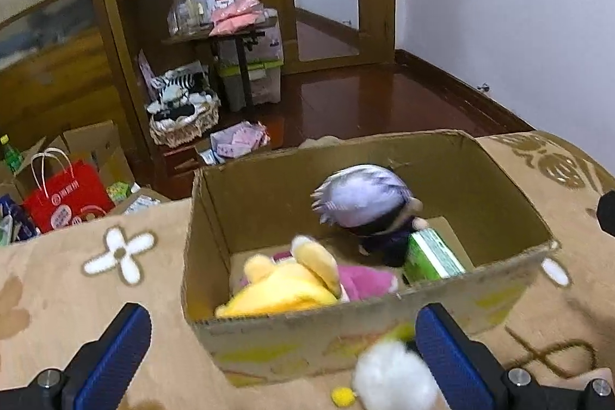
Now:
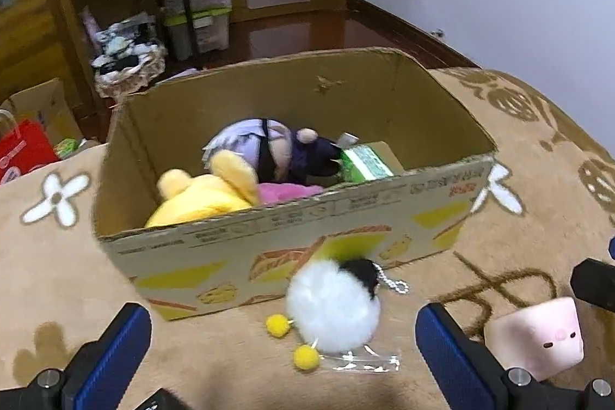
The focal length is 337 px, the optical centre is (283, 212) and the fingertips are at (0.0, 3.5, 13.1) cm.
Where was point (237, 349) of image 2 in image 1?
out of view
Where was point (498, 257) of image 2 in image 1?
[545, 330]
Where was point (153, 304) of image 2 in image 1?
[226, 373]
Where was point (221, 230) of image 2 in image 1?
[309, 319]
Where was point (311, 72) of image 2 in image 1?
[381, 154]
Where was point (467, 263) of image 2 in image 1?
[516, 337]
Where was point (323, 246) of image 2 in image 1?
[395, 330]
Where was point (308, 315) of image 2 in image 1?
[373, 390]
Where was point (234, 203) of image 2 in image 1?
[317, 293]
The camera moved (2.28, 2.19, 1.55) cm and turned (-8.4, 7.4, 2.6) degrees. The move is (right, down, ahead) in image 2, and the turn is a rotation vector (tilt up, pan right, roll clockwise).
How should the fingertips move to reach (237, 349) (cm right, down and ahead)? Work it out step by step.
Same point in image 1: out of view, so can't triangulate
Depth ≈ 21.7 cm
Right of the camera ≈ -3.2 cm
Down from the camera ≈ 9.4 cm
From the fingertips = (right, down, depth) - fingertips = (-3.2, 9.4, 21.7) - (0.0, 3.5, 13.1) = (-3.2, 5.9, 8.6) cm
Would closing now pinch that exact spot? no
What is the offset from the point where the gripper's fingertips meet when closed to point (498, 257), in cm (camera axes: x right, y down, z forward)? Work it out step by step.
Same point in image 1: (545, 330)
Lens distortion: too large to triangulate
Depth ≈ 24.7 cm
Right of the camera ≈ 18.7 cm
Down from the camera ≈ 3.9 cm
From the fingertips = (right, down, depth) - fingertips = (18.7, 3.9, 24.7) - (0.0, 3.5, 13.1) = (18.7, 0.4, 11.6) cm
Would closing now pinch that exact spot? no
